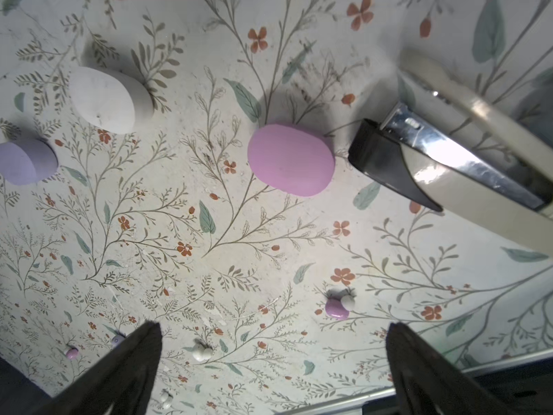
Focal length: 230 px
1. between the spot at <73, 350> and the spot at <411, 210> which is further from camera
the spot at <73, 350>
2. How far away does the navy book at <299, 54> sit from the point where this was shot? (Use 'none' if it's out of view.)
none
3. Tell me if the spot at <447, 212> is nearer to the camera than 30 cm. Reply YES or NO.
YES
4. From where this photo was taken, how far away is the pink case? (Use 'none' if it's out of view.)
approximately 15.2 cm
